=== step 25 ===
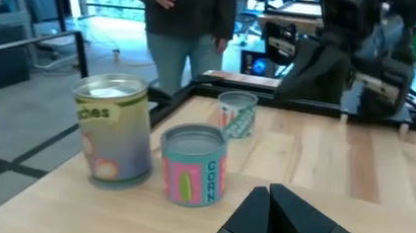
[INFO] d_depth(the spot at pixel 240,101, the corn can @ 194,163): 25 cm
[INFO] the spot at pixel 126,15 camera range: 434 cm
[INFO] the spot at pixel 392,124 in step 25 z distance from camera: 58 cm
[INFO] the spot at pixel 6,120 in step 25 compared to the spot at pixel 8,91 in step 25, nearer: the spot at pixel 6,120 in step 25
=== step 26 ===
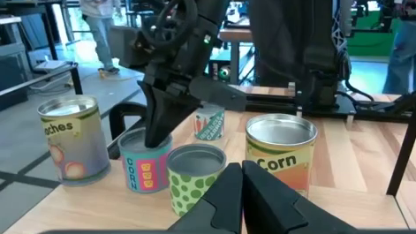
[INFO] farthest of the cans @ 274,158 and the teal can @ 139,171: the teal can
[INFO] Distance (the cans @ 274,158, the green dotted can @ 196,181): 8 cm
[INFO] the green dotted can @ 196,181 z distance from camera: 28 cm
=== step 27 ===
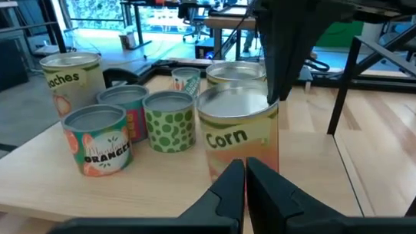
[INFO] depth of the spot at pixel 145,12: 388 cm
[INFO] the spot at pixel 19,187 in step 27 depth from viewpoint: 26 cm
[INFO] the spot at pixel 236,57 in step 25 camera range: 360 cm
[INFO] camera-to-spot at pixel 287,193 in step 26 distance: 8 cm
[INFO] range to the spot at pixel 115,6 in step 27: 391 cm
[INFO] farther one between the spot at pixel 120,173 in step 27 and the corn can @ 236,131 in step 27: the spot at pixel 120,173 in step 27
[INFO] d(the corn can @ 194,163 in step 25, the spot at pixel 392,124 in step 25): 46 cm
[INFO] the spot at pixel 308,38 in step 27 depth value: 18 cm
